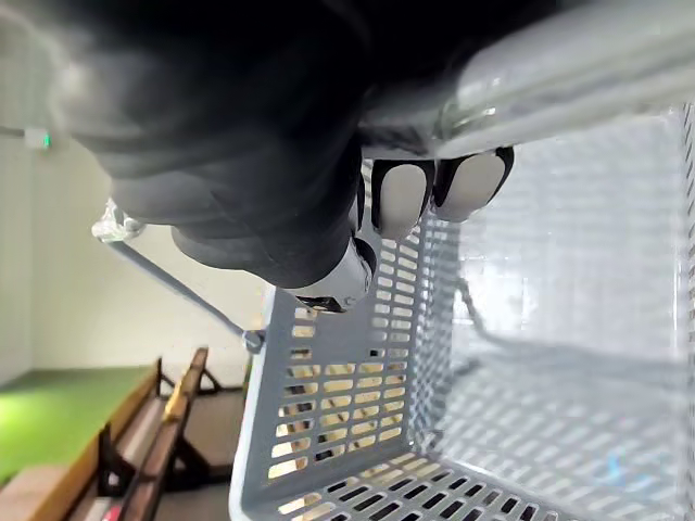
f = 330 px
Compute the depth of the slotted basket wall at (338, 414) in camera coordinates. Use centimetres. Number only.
28.8

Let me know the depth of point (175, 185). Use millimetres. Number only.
61

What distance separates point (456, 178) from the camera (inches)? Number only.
3.7

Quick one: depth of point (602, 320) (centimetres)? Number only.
24.3

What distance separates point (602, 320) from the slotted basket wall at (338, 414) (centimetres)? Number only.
22.0

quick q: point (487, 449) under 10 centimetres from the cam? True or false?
False.

